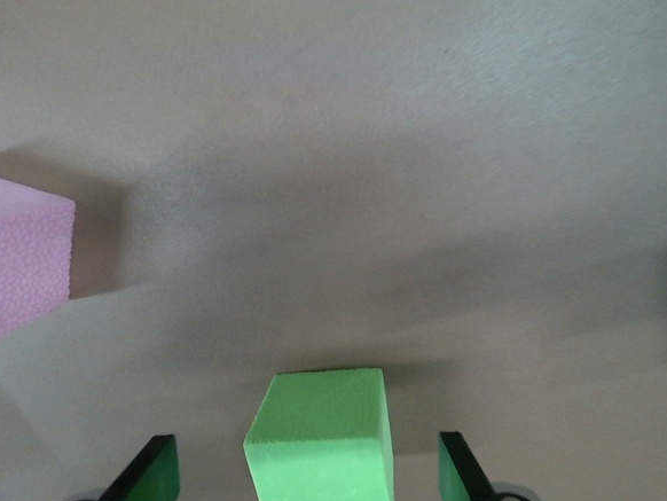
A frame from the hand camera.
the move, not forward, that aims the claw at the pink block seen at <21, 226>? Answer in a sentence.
Go 0.133 meters to the left and 0.078 meters up.
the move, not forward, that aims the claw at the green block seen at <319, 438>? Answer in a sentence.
Go 0.003 meters to the right and 0.013 meters down.
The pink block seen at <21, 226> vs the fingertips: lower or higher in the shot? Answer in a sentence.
In the shot, the pink block seen at <21, 226> appears higher than the fingertips.
